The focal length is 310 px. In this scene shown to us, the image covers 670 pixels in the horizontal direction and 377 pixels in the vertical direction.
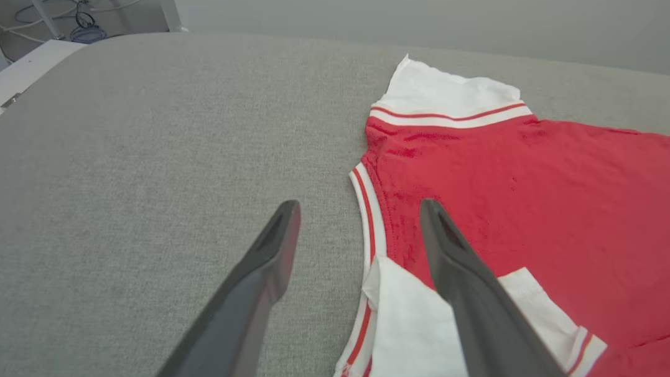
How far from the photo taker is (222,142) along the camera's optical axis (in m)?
0.26

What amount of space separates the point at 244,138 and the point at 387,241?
0.15 m

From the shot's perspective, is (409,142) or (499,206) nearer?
(499,206)

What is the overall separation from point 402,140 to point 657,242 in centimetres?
22.0

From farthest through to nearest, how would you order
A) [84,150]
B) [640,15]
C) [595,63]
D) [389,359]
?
[595,63] → [640,15] → [84,150] → [389,359]

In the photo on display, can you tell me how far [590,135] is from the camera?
0.936 feet

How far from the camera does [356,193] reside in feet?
0.76

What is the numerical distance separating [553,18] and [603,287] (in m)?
0.62

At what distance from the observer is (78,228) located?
211 mm

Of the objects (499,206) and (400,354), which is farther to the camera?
(499,206)

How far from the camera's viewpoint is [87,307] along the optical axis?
182 mm

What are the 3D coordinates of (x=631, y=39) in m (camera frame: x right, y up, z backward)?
(0.638, 0.322, -0.601)

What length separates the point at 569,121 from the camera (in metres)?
0.31

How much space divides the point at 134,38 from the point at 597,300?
0.55m

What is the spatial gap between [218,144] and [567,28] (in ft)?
2.40

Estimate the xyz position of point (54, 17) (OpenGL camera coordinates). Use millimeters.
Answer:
(-1088, 663, -1155)

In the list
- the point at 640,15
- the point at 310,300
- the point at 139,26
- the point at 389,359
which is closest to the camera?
the point at 389,359

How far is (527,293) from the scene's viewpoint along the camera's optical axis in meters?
0.18

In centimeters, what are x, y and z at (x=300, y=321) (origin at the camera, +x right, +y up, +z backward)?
(-2.1, -8.1, -18.4)

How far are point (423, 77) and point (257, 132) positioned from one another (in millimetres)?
191

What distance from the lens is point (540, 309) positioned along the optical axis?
0.593 ft

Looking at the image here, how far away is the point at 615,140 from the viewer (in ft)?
0.94

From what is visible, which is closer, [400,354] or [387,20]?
[400,354]
